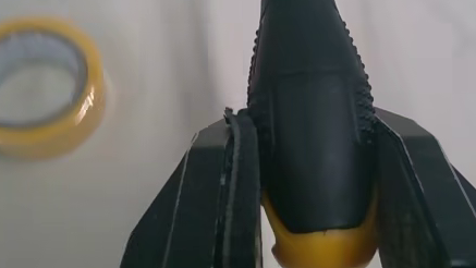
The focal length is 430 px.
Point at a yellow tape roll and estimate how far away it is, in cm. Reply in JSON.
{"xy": [17, 41], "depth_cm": 14.7}
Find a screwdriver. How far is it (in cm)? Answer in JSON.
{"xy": [310, 92], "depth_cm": 8.0}
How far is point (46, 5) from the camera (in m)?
0.174
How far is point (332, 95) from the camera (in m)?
0.080
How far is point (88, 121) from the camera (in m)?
0.149
